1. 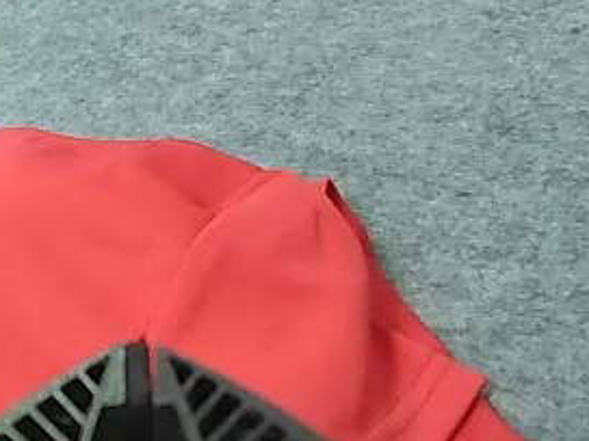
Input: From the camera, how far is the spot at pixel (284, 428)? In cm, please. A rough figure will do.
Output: Approx. 11 cm.
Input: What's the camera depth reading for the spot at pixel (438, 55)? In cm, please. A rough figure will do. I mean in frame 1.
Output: Approx. 41 cm.
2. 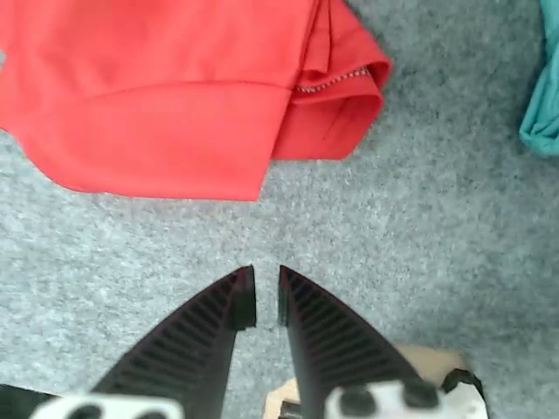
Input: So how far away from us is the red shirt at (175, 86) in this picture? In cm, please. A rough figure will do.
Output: Approx. 18 cm.
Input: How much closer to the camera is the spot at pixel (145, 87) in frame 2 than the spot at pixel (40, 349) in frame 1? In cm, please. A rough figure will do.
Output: 9 cm.
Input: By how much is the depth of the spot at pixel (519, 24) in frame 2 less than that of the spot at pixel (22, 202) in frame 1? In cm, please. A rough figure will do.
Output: 11 cm.
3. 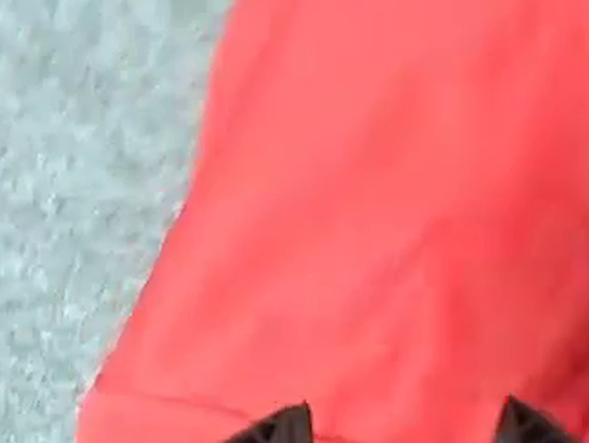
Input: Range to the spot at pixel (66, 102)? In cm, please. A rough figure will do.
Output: Approx. 26 cm.
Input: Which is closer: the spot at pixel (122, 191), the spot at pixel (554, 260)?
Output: The spot at pixel (554, 260).
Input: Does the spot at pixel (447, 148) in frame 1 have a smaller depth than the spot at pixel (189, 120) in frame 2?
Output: No.
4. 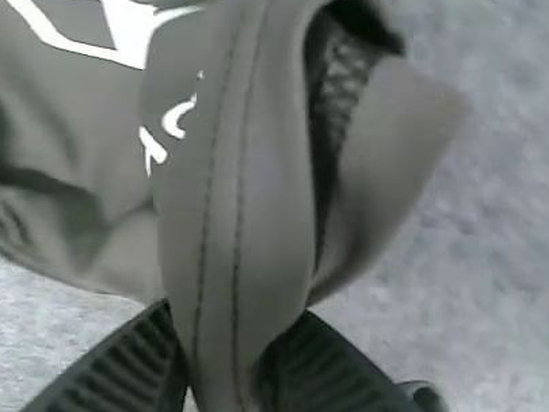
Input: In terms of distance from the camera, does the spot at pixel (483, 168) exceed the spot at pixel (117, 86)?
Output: Yes.
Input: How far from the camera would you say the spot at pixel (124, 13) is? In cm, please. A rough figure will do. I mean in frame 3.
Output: Approx. 25 cm.
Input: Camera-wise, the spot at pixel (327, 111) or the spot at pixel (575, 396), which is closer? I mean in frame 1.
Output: The spot at pixel (575, 396).
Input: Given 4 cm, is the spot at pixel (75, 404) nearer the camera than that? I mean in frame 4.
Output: No.
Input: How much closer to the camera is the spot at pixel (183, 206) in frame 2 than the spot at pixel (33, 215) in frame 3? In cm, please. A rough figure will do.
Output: 4 cm.
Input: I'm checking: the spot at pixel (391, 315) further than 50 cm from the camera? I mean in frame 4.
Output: No.
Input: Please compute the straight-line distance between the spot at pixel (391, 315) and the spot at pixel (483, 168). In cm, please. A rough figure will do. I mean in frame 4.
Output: Approx. 7 cm.
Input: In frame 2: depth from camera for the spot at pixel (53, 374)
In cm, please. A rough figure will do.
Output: Approx. 26 cm.
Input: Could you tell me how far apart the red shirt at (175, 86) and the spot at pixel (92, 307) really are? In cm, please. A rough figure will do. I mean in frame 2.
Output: Approx. 15 cm.
